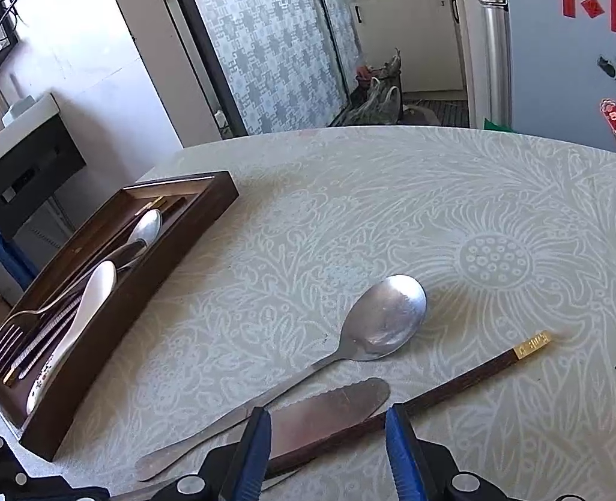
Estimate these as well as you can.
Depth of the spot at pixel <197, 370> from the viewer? ~7.8 inches
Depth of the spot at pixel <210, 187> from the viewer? ~12.3 inches
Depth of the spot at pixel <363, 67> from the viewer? ~68.1 inches
